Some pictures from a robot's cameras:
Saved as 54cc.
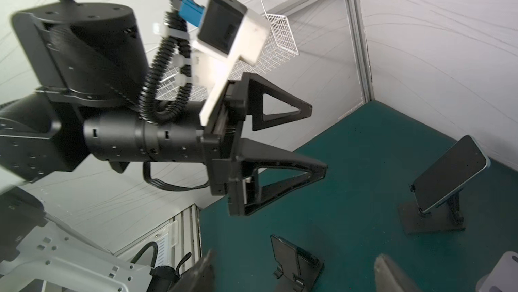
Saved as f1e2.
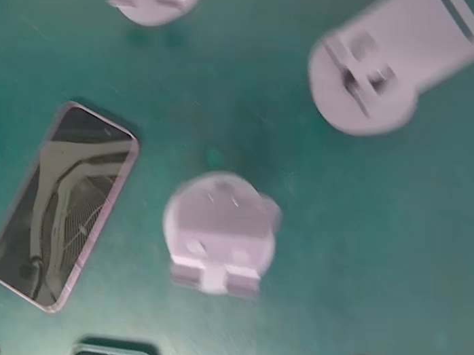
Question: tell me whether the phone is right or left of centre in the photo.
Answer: left

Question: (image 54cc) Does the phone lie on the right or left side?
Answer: right

